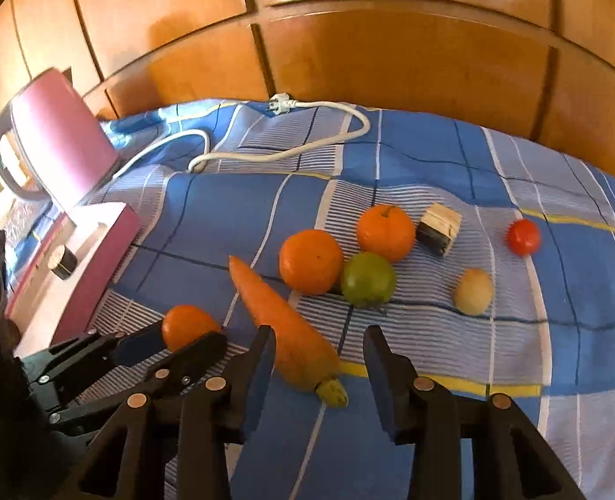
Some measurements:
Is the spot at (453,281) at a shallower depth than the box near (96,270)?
yes
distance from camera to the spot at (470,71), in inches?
9.2 in
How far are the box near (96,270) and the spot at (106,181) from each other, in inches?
9.2 in
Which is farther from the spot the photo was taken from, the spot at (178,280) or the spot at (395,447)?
the spot at (178,280)
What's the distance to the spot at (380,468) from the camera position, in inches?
3.9 in
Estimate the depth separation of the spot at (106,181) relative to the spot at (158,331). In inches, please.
7.3 in
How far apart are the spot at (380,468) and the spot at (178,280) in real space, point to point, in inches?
7.4 in
